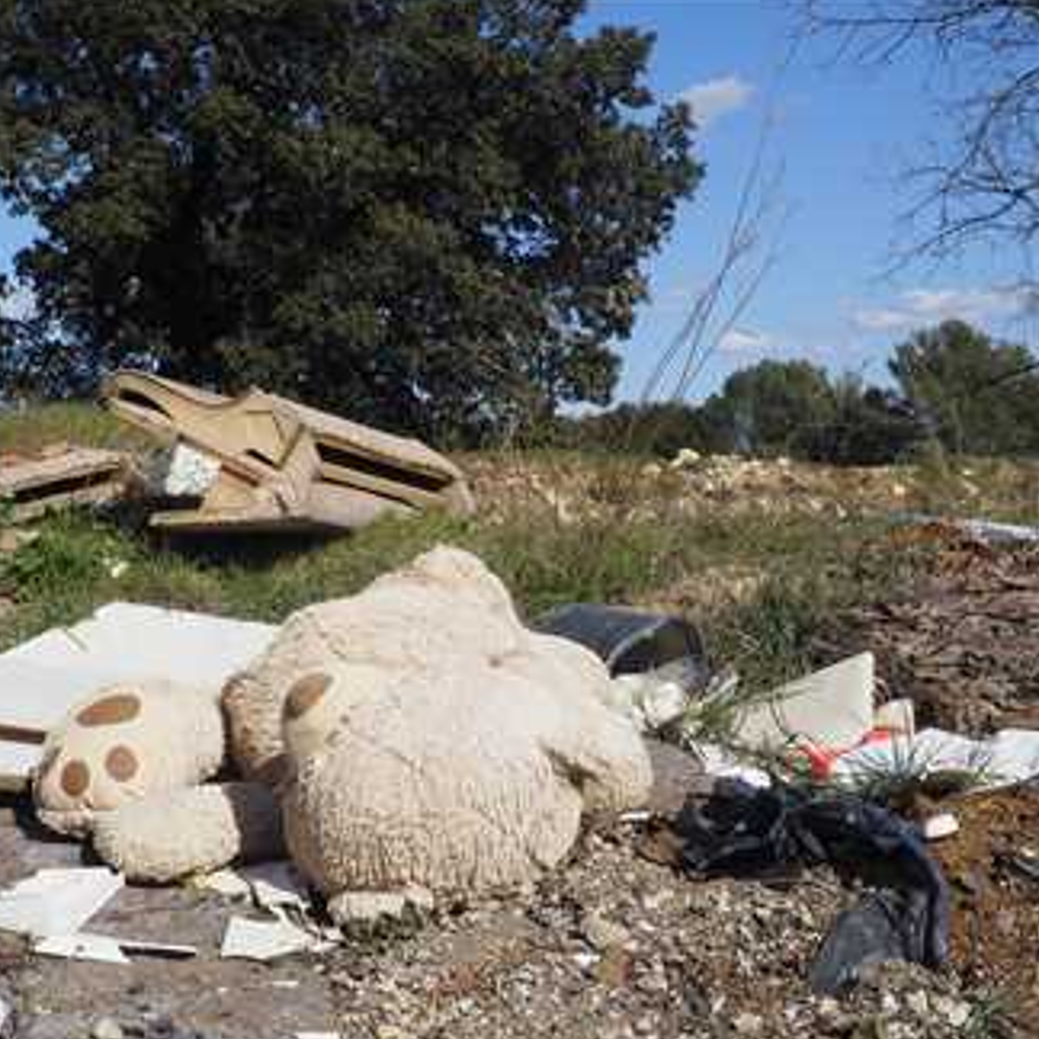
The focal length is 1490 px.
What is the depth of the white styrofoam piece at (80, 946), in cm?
285.5
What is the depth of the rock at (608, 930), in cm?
282.8
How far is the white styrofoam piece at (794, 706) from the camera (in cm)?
418.8
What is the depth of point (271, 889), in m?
3.129
